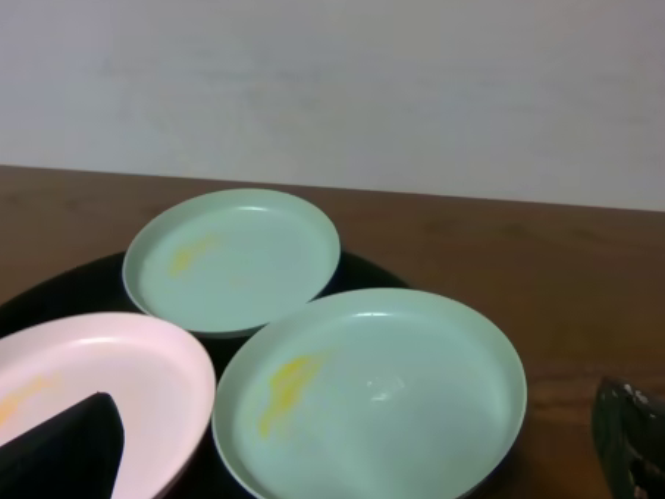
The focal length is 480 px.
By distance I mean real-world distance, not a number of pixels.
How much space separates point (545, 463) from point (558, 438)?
0.023 metres

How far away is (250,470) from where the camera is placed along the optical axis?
0.856 feet

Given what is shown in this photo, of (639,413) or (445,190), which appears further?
(445,190)

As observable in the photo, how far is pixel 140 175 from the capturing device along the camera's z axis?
0.662m

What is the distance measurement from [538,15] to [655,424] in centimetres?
49.3

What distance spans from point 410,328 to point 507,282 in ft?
0.458

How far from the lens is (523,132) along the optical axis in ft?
1.717

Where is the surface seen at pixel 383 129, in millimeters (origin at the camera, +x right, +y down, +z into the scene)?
(61, -140, 556)

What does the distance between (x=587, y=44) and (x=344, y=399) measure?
1.391 feet

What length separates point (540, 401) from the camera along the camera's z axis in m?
0.314

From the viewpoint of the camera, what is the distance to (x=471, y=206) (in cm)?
56.6

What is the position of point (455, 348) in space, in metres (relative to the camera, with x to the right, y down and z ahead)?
(0.084, 0.067, 0.320)

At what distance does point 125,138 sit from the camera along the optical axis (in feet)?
2.090

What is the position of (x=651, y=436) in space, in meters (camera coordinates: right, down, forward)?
(0.052, 0.030, 0.075)

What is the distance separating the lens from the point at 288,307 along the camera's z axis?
37.3 centimetres

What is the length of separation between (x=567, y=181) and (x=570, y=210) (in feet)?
0.115

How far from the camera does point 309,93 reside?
1.815 feet

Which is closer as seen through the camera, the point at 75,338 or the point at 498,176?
the point at 75,338

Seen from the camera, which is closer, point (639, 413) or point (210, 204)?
point (639, 413)

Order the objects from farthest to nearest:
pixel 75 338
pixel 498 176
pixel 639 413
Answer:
pixel 498 176, pixel 75 338, pixel 639 413

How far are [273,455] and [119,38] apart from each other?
0.522m

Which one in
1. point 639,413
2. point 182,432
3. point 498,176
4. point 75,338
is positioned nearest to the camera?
point 639,413

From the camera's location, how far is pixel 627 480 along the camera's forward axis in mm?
83
